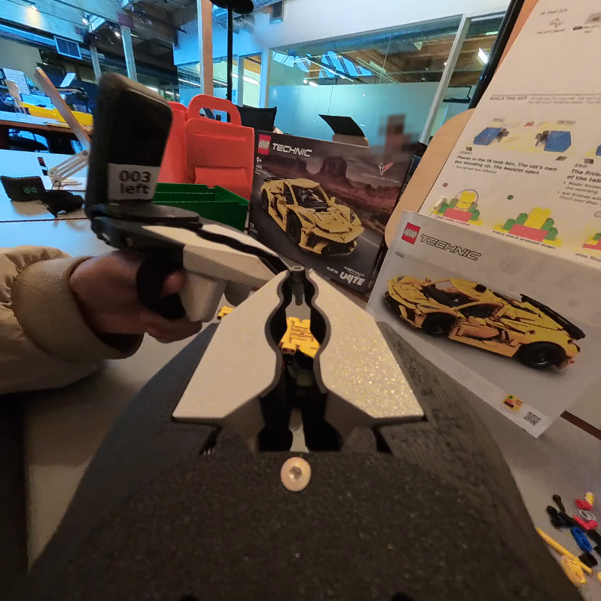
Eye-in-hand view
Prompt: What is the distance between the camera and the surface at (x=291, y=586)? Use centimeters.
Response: 3.7 cm.

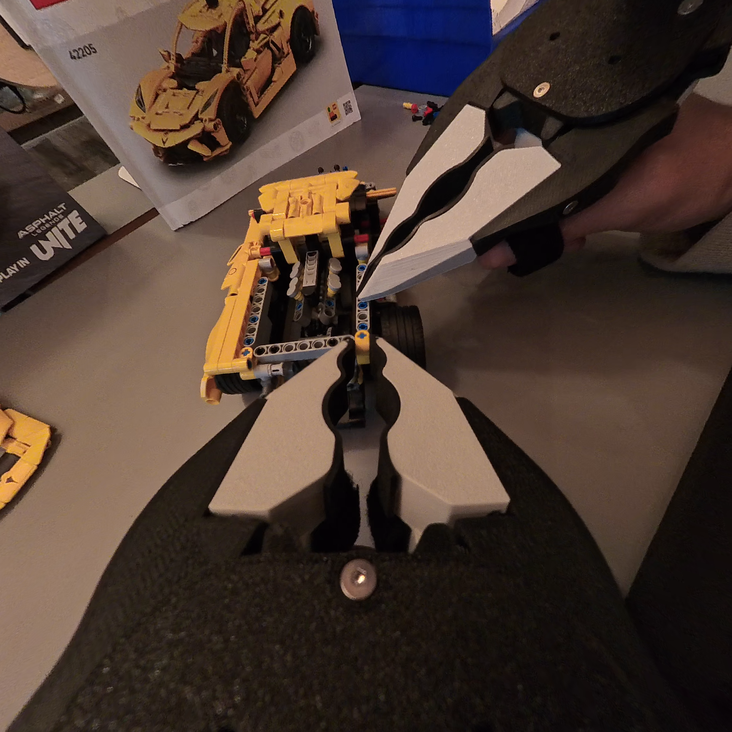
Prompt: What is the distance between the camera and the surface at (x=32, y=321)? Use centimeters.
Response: 29.1 cm.

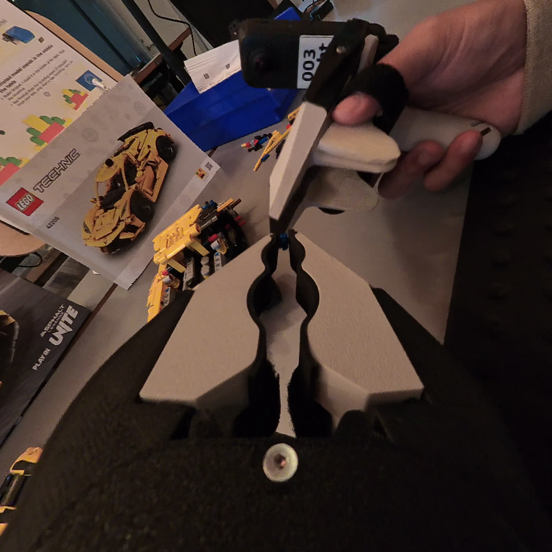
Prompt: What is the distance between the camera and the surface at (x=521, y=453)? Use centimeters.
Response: 11.6 cm.

